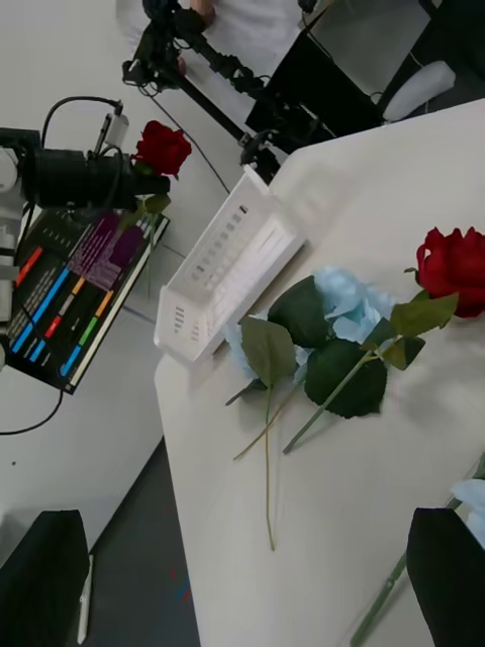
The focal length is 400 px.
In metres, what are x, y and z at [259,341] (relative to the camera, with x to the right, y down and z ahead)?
(0.028, 0.021, 0.506)

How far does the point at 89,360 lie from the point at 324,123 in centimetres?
148.1

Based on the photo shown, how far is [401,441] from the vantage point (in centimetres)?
35.7

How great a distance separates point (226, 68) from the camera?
3.231ft

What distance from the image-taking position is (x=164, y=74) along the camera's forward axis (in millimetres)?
1066

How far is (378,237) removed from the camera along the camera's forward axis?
0.539m

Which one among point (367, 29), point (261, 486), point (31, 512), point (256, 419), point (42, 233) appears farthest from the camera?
point (31, 512)

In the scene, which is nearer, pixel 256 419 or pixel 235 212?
pixel 256 419

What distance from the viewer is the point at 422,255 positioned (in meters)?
0.372

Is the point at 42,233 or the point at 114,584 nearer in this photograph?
the point at 42,233

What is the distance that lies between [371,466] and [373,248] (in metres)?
0.294

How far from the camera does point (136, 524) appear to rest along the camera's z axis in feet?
8.205

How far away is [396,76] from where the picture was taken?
2.343 m

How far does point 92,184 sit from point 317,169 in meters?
0.481

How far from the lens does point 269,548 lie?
428 mm

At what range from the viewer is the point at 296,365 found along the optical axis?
50.3 cm

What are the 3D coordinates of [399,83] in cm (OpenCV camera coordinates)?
(94.5, -140.7, 228.8)

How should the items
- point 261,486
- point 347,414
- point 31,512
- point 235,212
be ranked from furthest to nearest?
point 31,512 → point 235,212 → point 261,486 → point 347,414

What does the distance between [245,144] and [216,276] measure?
18.94 inches

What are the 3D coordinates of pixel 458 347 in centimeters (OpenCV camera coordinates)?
(19.8, 2.0, 35.4)

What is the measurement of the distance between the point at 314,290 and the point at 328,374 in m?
0.093

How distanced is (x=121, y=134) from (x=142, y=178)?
66 millimetres

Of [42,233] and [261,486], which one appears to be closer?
[261,486]
